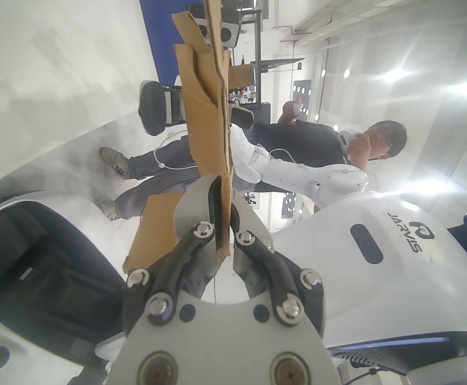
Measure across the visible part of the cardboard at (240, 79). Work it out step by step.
Actual size ≈ 8.7 cm
Edges: (239, 65), (242, 87)
Size in pixels = sqrt((242 - 239)^2 + (87 - 65)^2) = 22 px
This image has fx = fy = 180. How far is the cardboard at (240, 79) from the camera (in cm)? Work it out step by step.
Depth = focal length * actual size / size in pixels = 180 * 8.7 / 22 = 71.2 cm
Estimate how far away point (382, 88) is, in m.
3.299
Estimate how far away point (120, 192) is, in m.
1.249
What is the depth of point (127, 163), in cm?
117.8
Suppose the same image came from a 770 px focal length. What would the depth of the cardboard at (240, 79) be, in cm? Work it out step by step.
Depth = focal length * actual size / size in pixels = 770 * 8.7 / 22 = 304.5 cm
